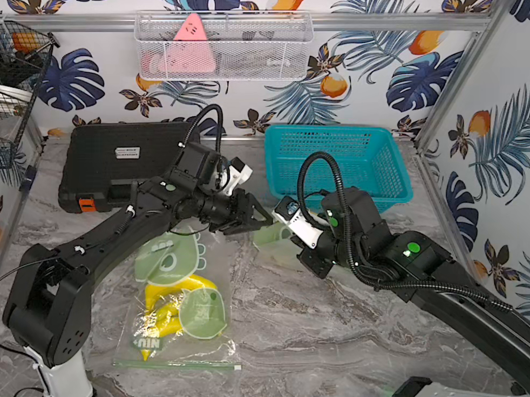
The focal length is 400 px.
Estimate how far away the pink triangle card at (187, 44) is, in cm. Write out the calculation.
Edge pixels: (187, 15), (187, 73)
Physical size ≈ 12.8 cm
Size in pixels = 73 − 15 = 58 px
Distance = focal length × physical size ÷ size in pixels = 400 × 12.8 ÷ 58 = 88.3 cm
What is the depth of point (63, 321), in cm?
46.3
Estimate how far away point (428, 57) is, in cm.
105.8
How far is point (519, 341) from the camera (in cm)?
43.8
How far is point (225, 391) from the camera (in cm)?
80.3
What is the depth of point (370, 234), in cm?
55.8
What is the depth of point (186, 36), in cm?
91.0
